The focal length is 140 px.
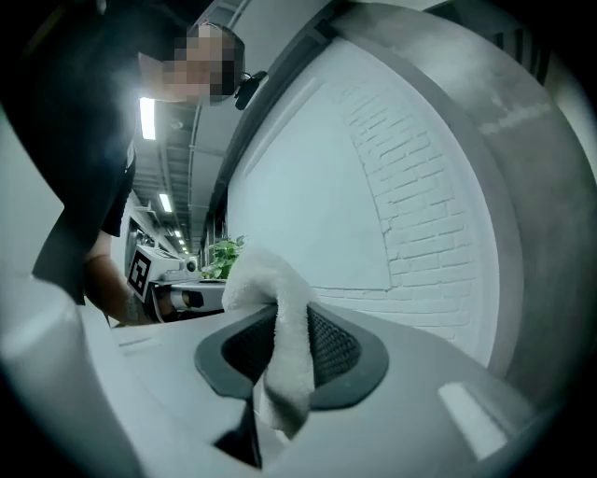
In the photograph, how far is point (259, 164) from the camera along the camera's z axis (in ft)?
5.270

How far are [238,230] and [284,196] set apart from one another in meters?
1.349

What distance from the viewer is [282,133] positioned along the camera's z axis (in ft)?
4.053

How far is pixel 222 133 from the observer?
1484 millimetres

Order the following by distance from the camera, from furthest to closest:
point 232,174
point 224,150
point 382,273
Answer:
point 232,174 > point 224,150 > point 382,273

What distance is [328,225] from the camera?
33.92 inches

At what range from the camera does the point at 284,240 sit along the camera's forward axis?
1.229 meters

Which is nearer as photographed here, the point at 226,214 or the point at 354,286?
the point at 354,286

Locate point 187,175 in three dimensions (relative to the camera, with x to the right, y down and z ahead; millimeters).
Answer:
(-2243, -1219, 2299)

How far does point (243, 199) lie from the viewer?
202.3cm

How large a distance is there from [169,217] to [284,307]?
5.351 m

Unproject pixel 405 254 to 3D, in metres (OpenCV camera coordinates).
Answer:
(0.466, 0.079, 0.538)

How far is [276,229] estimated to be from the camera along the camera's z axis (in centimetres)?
132.0

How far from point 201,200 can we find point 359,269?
350.7 centimetres

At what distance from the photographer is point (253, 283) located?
4.04 inches

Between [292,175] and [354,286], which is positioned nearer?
[354,286]

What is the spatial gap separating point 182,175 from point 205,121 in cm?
156.0

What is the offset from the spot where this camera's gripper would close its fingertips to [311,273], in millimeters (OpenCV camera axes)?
(90, 208, 883)

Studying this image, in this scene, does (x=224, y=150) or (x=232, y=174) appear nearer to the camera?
(x=224, y=150)

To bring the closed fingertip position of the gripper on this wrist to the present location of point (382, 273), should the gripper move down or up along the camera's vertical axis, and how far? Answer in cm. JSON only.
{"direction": "down", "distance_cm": 12.3}

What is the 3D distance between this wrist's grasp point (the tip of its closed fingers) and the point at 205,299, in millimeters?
113

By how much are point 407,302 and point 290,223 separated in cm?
93.6

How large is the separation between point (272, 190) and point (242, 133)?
1307mm

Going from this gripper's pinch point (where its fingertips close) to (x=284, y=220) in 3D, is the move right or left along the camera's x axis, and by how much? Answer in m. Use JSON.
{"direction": "left", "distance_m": 0.126}

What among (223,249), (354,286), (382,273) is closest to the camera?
(382,273)

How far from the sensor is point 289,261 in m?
1.179

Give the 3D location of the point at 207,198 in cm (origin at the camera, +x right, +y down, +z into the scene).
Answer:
(-209.6, -87.0, 285.7)
